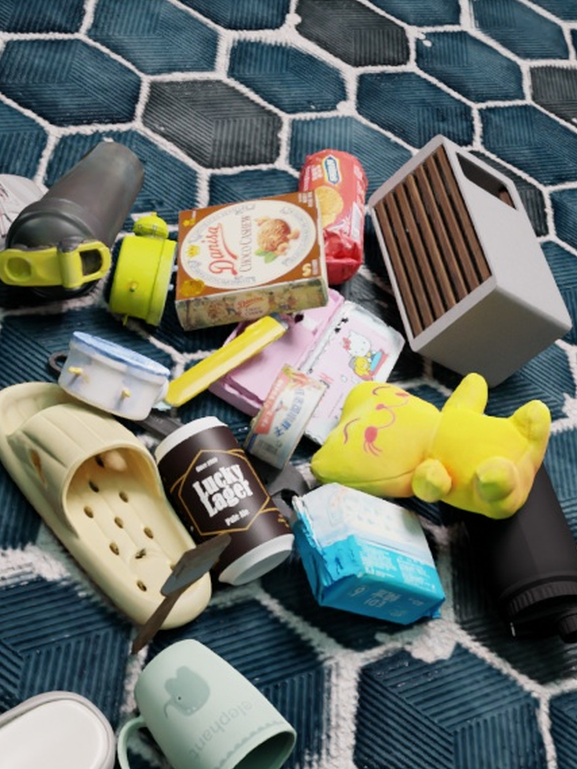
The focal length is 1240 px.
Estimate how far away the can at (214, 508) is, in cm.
102.9
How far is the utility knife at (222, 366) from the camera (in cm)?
114.0
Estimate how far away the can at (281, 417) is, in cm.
109.0
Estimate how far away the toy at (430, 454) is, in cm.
108.8
